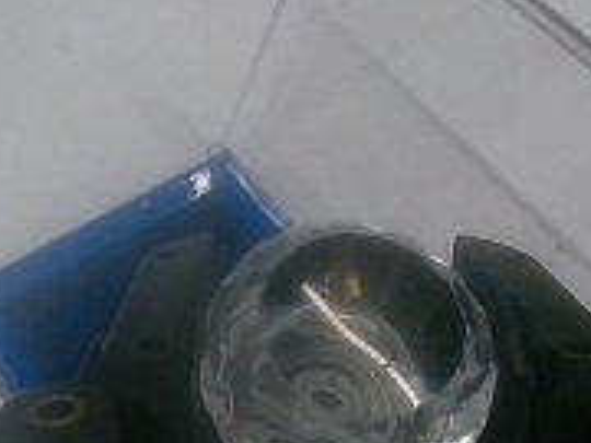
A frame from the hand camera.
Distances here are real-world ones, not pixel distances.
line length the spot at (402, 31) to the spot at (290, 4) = 4.2 cm
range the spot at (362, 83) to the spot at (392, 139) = 2.5 cm
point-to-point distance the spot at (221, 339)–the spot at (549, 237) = 16.0 cm
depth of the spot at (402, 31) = 26.7 cm
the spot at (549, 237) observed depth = 22.2 cm
